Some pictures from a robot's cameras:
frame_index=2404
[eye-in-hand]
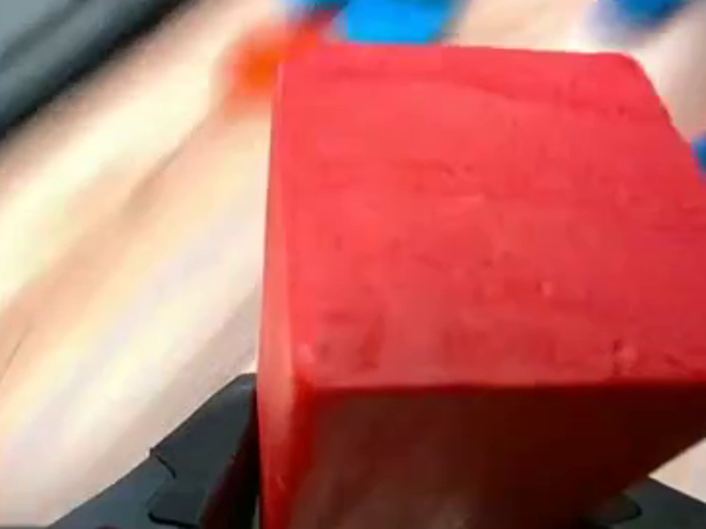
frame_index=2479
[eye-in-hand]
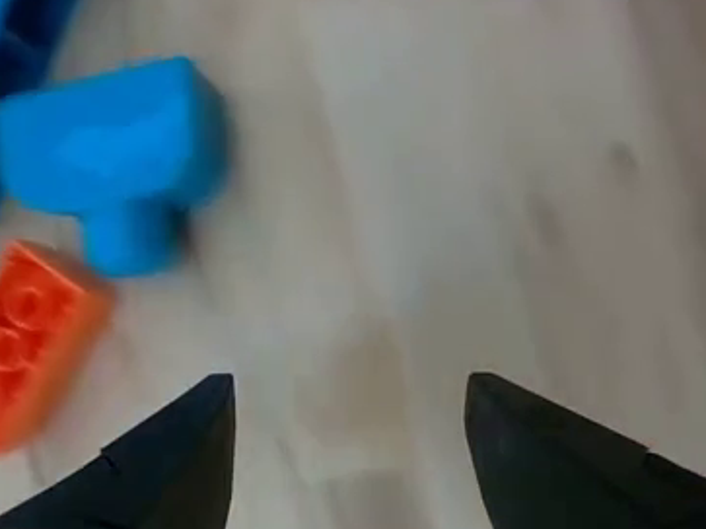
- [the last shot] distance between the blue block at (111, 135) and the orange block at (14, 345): 74 mm
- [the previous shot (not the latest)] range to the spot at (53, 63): 405 mm
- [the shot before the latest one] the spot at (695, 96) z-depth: 406 mm
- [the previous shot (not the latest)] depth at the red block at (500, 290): 43 mm
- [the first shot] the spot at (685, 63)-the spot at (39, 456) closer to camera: the spot at (39, 456)
